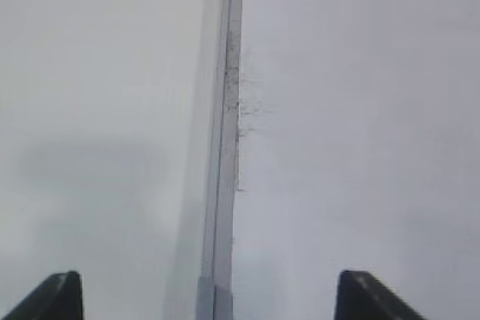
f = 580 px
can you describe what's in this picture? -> a grey strip runs from top to bottom between two plain, pale surfaces. the left one looks glossy with soft reflections, and the right one has some dark smudges next to the strip near the top. two dark gripper tips poke in at the bottom corners.
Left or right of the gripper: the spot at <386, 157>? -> right
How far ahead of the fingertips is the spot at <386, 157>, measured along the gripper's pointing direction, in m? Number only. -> 0.254
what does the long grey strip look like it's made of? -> metal, by the look of it
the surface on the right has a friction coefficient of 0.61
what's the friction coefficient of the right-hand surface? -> 0.61
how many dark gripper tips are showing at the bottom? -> two
